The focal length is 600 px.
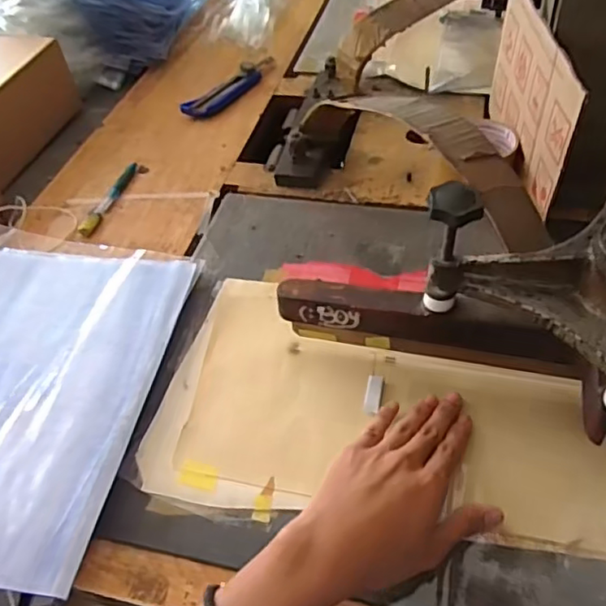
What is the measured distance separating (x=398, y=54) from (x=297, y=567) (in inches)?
29.39

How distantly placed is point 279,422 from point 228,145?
1.373 ft

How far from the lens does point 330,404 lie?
0.479m

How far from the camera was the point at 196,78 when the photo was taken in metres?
0.907

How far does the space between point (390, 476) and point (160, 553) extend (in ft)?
0.558

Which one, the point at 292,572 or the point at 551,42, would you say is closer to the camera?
the point at 292,572

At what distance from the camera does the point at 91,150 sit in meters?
0.791

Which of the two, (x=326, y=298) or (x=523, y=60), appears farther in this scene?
(x=523, y=60)

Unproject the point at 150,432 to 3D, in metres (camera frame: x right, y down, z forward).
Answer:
(-0.122, 0.104, 0.480)

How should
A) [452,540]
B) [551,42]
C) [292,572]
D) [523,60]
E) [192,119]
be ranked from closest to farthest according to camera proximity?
[292,572] < [452,540] < [551,42] < [523,60] < [192,119]

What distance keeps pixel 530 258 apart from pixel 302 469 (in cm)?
22.1

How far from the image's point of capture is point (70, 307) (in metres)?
0.555

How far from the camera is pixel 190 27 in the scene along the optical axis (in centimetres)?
102.1

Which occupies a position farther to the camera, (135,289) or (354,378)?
(135,289)

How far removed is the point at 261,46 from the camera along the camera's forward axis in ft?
3.106

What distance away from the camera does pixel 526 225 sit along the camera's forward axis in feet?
1.555

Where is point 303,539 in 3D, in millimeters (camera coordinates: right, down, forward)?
(0, 139, 352)

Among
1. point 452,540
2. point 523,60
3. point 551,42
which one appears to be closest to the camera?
point 452,540

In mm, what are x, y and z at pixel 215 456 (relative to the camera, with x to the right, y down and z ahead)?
(-66, 116, 455)

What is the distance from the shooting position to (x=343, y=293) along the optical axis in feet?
1.544

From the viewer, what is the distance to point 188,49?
971mm

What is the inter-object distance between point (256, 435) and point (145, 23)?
0.718 metres

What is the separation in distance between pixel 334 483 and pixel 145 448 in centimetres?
16.8
